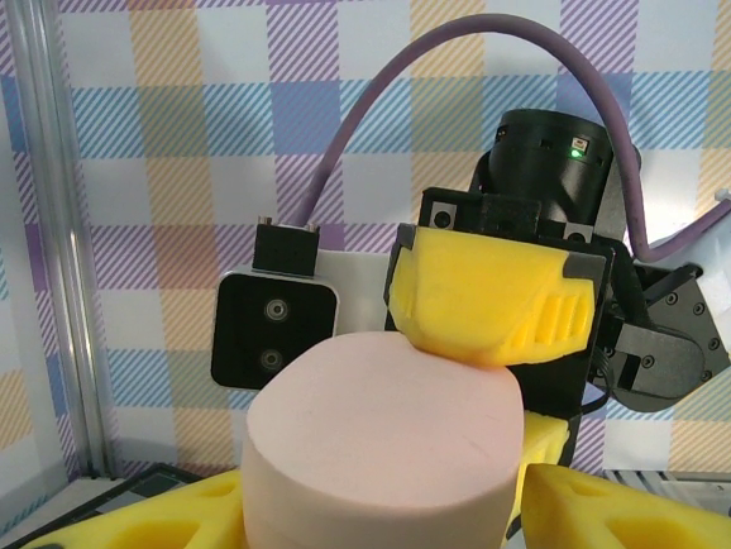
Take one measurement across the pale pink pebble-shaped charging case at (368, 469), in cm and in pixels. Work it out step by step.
True span ≈ 3.6 cm
Opposite edges: (242, 469), (517, 469)
Span in pixels = 517 - 242 = 275 px
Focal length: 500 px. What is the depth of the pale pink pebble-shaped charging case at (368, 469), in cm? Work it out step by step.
Depth = focal length · true span / span in pixels = 500 · 3.6 / 275 = 6.5 cm
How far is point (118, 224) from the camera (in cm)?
67.3
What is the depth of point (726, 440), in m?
0.67
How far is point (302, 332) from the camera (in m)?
0.17
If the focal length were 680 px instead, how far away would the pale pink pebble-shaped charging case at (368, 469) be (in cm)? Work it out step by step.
Depth = focal length · true span / span in pixels = 680 · 3.6 / 275 = 8.9 cm
